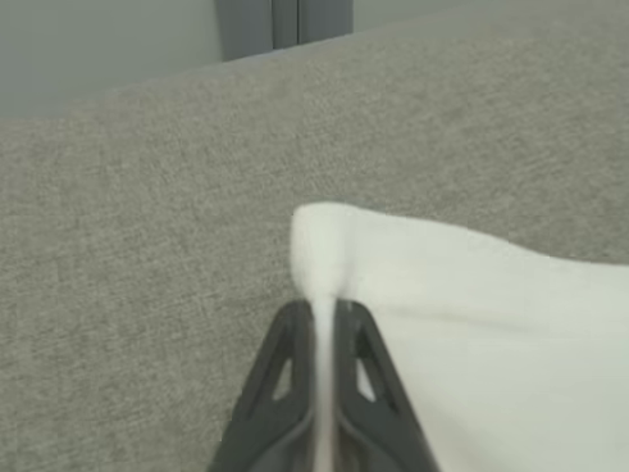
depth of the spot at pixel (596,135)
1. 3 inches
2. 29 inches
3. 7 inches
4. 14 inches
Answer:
3
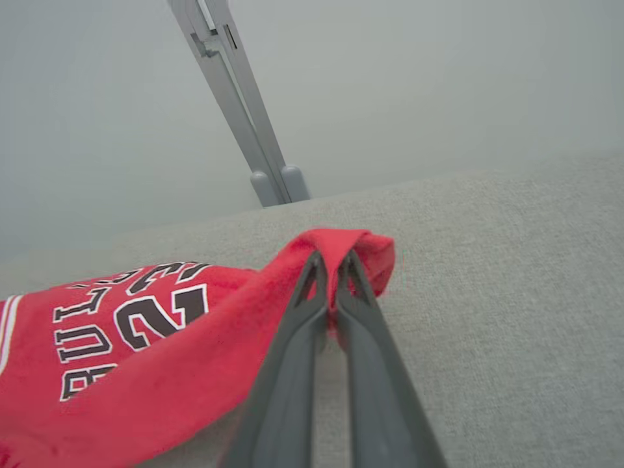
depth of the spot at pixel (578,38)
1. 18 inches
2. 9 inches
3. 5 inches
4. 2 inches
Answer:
1
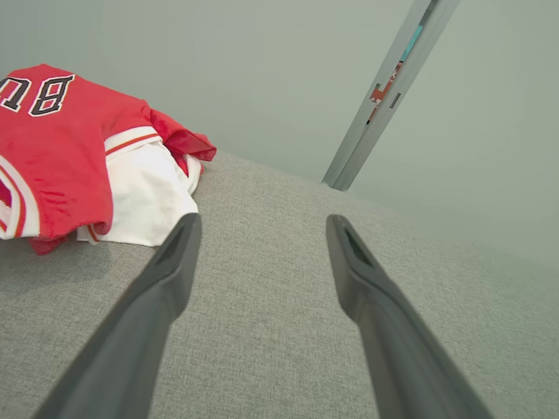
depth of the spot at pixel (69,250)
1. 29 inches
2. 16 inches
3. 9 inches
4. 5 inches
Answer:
3
